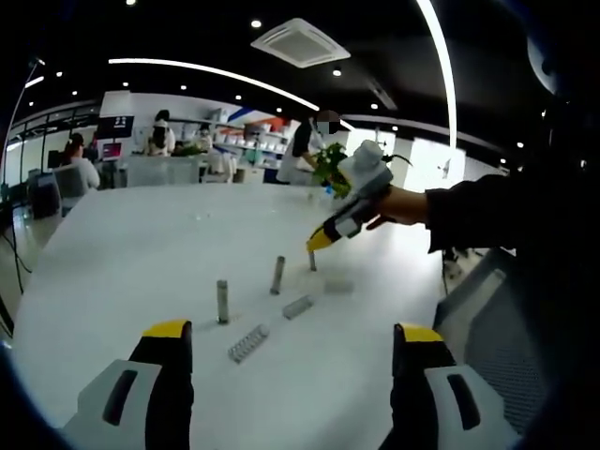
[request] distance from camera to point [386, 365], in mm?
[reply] 178 millimeters
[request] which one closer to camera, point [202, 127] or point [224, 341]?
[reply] point [224, 341]
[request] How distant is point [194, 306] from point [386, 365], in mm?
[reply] 248 millimeters
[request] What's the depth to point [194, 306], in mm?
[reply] 217 millimeters
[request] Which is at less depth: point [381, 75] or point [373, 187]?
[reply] point [373, 187]
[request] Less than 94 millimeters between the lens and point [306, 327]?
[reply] no
